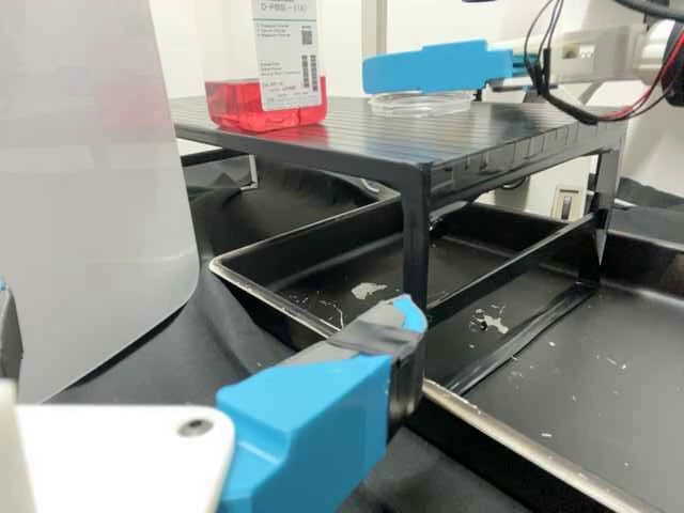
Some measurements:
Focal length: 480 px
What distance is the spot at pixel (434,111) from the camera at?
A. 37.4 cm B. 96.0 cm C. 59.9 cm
A

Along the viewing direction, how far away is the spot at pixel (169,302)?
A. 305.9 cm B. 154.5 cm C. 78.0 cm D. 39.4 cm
D

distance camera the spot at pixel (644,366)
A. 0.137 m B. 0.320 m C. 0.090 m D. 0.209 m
B

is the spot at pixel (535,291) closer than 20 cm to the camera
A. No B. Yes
A

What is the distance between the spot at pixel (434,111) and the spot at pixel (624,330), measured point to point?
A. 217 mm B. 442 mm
A

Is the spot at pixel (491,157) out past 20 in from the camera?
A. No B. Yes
A

